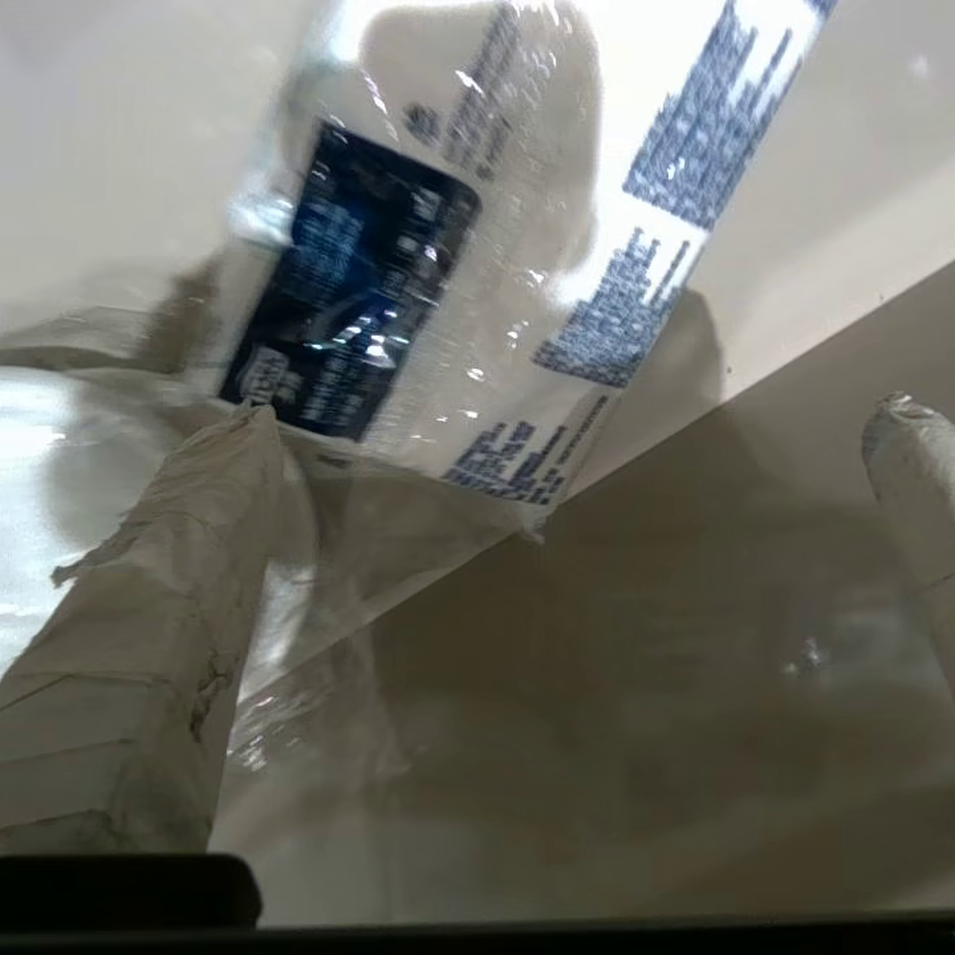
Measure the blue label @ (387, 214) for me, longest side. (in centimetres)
6.7 centimetres

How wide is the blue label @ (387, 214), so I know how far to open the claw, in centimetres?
3.5 centimetres

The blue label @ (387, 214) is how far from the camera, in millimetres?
191 millimetres

